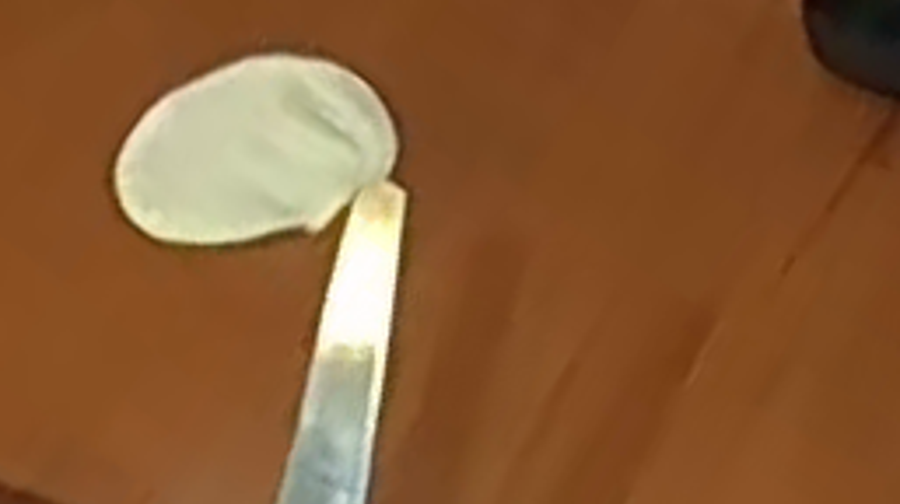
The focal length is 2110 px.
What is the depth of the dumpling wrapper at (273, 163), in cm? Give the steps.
Opposite edges: (111, 173), (396, 127)
Physical size: about 6.7 cm
Size in the image = sqrt((396 - 111)^2 + (173 - 127)^2) = 289 px
Depth = focal length * physical size / size in the image = 2110 * 6.7 / 289 = 48.9 cm
